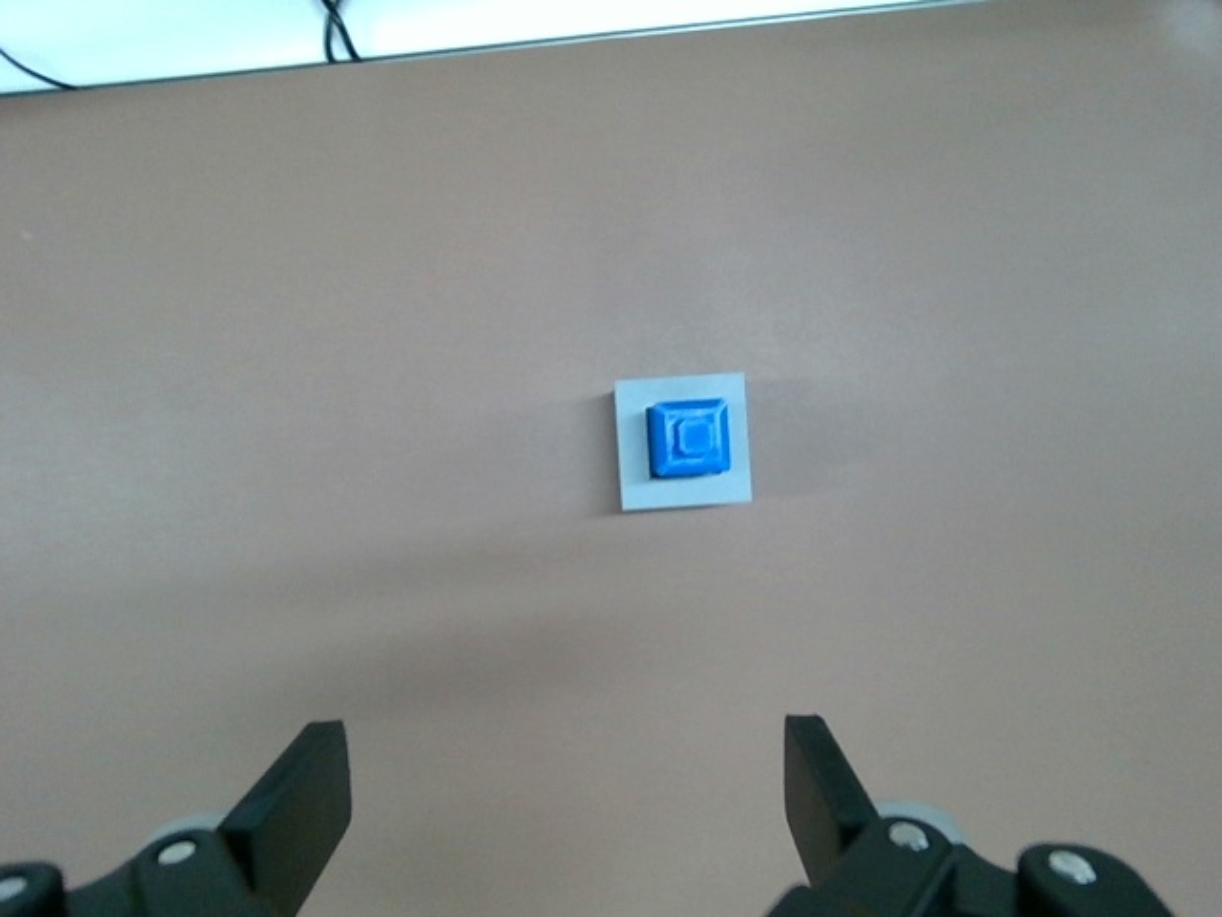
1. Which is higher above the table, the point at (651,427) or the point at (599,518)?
point at (651,427)
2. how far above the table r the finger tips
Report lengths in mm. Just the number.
436
